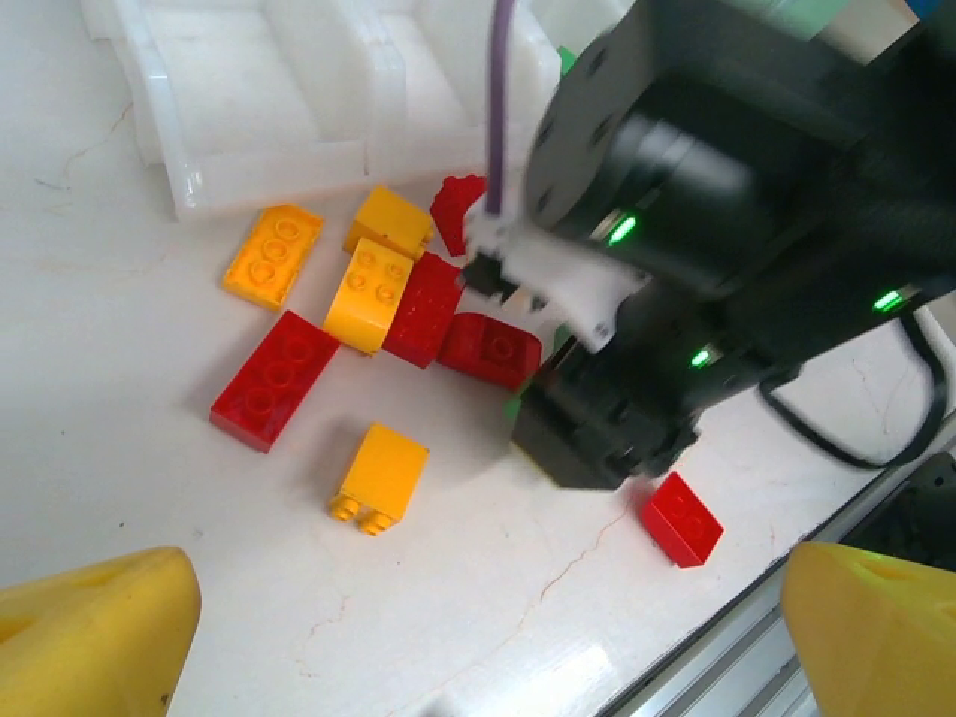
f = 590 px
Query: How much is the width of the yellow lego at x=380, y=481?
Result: 31 millimeters
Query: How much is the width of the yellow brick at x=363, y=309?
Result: 30 millimeters
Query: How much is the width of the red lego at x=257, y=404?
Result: 30 millimeters
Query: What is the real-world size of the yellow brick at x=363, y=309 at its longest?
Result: 55 millimeters
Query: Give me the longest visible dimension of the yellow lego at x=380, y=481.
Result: 49 millimeters
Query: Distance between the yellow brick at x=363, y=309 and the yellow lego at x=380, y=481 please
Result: 85 millimeters
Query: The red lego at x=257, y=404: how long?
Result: 65 millimeters
